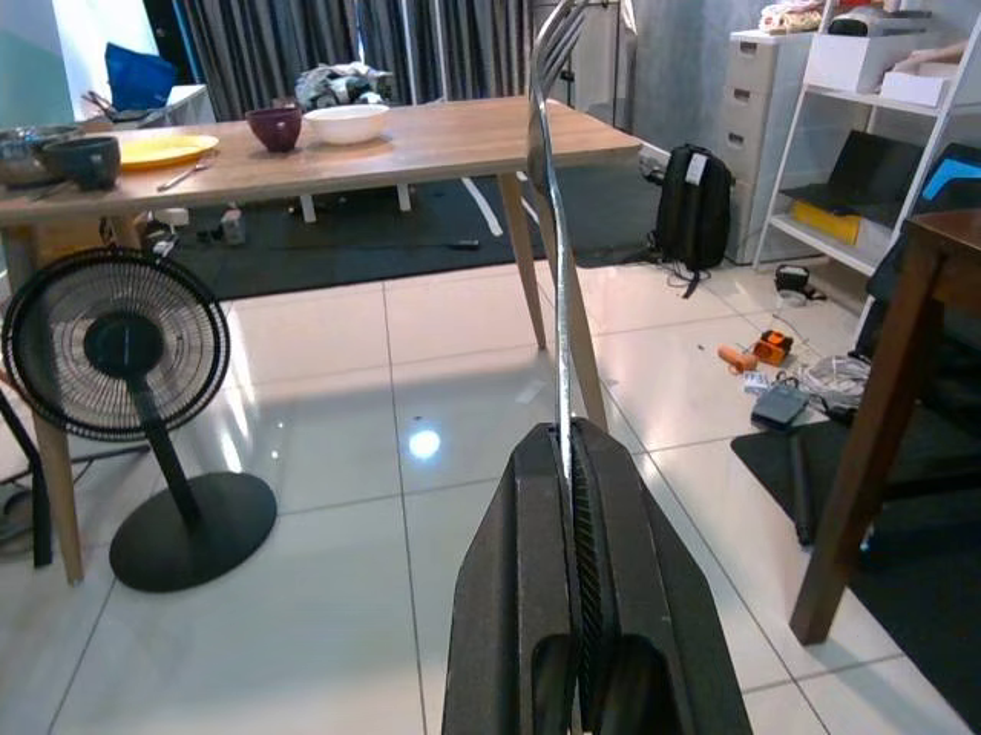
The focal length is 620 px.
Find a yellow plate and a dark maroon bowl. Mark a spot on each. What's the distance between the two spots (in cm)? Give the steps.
Yellow plate: pixel (167, 149), depth ≈ 101.7 cm
Dark maroon bowl: pixel (276, 126), depth ≈ 98.9 cm
Offset in the image plane ≈ 19.2 cm
Depth offset = 101.7 - 98.9 = 2.8 cm
Total distance = √(offset in the image plane² + depth offset²) = √(19.2² + 2.8²) = 19.4 cm
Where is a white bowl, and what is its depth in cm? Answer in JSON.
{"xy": [348, 123], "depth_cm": 100.2}
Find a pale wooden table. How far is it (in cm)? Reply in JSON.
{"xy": [459, 141], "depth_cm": 99.2}
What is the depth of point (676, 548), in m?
0.079
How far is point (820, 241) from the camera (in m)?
1.807
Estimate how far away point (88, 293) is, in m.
0.957
